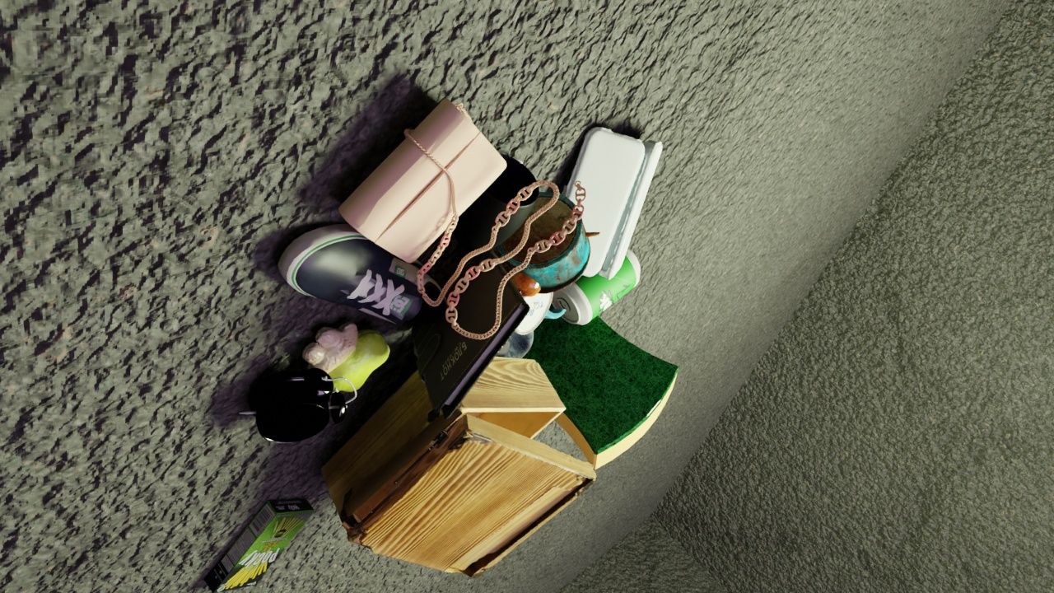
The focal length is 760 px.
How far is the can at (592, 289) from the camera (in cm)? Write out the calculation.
Opposite edges: (553, 307), (637, 259)
Real span: about 15.7 cm
Span in the image = sqrt((637 - 553)^2 + (307 - 259)^2) = 97 px
Distance from the camera = focal length * real span / span in the image = 760 * 15.7 / 97 = 123.0 cm
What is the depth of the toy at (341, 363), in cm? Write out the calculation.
Opposite edges: (384, 338), (334, 389)
Real span: about 8.5 cm
Span in the image = sqrt((384 - 334)^2 + (389 - 338)^2) = 71 px
Distance from the camera = focal length * real span / span in the image = 760 * 8.5 / 71 = 91.0 cm
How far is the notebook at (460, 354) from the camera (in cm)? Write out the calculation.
Opposite edges: (511, 264), (422, 380)
Real span: about 17.3 cm
Span in the image = sqrt((511 - 422)^2 + (380 - 264)^2) = 146 px
Distance from the camera = focal length * real span / span in the image = 760 * 17.3 / 146 = 90.1 cm
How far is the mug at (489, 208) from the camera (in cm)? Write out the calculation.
Opposite edges: (527, 167), (466, 252)
Real span: about 12.3 cm
Span in the image = sqrt((527 - 466)^2 + (252 - 167)^2) = 105 px
Distance from the camera = focal length * real span / span in the image = 760 * 12.3 / 105 = 89.0 cm
